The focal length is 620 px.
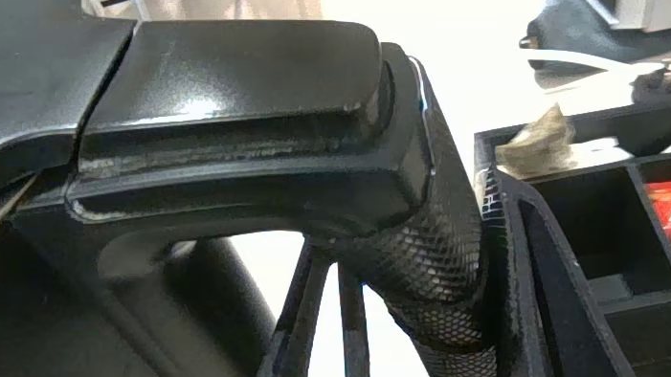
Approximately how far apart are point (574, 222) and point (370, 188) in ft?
1.01

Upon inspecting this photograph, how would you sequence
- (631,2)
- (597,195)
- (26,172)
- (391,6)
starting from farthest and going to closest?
(391,6)
(631,2)
(597,195)
(26,172)

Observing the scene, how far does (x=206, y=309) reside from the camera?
0.395ft

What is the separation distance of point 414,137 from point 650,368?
31.1 cm

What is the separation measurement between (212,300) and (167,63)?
0.05 m

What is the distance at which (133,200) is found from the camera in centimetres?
8.9

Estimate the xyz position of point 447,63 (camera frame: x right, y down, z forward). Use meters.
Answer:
(0.114, -0.126, 0.622)

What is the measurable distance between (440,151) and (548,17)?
527 mm

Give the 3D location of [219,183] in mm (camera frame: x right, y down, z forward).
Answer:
(-16, -1, 89)

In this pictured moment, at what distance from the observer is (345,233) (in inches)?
3.79

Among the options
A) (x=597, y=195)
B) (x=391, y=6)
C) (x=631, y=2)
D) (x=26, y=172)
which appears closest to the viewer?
(x=26, y=172)

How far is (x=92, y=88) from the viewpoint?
0.312 ft

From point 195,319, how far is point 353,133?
5.1 centimetres

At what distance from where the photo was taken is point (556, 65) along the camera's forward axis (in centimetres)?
55.1

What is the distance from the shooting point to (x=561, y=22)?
0.57m

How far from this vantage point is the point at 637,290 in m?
0.35

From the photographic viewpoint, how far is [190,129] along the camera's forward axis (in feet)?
0.29

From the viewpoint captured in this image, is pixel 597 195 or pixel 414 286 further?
pixel 597 195

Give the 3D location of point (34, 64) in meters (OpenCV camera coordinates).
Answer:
(-0.047, -0.019, 0.100)

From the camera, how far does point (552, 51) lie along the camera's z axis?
541 mm

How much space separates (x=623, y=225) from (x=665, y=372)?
8.9 cm

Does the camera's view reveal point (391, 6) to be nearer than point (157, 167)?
No
